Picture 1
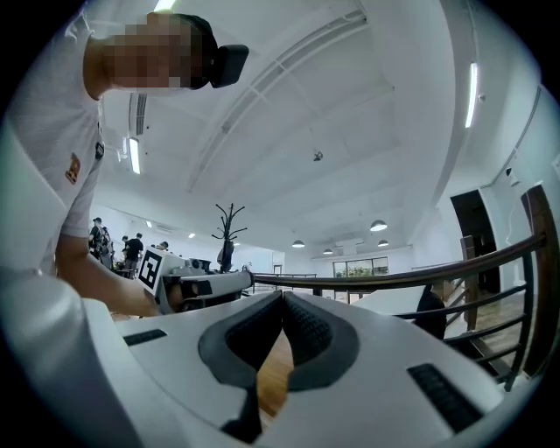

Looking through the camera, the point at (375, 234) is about 668 cm away.
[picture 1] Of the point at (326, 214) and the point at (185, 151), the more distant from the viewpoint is the point at (326, 214).
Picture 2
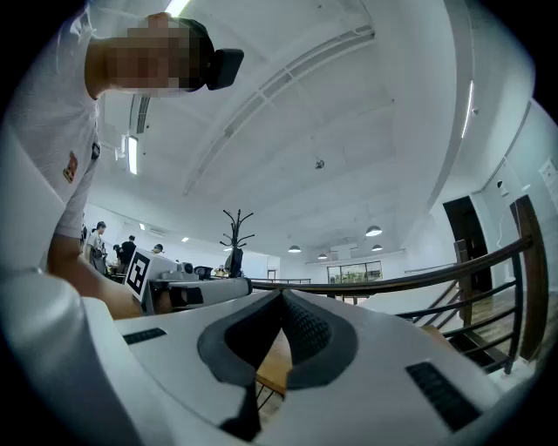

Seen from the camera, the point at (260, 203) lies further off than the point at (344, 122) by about 292 cm.
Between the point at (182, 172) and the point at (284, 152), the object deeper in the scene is the point at (182, 172).
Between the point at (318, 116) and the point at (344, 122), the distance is 61 cm.
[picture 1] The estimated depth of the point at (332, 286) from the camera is 83 cm.
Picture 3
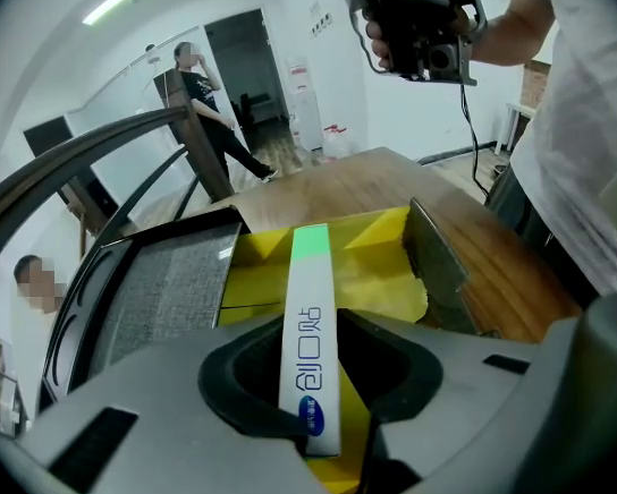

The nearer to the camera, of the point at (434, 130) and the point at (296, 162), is the point at (434, 130).
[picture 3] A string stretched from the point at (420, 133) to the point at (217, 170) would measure 202 cm.
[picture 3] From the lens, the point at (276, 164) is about 249 cm away.
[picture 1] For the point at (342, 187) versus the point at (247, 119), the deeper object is the point at (342, 187).
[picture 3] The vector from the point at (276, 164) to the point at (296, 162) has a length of 35 cm.
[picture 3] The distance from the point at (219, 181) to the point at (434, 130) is 228 cm.
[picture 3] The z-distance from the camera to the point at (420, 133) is 132 cm.
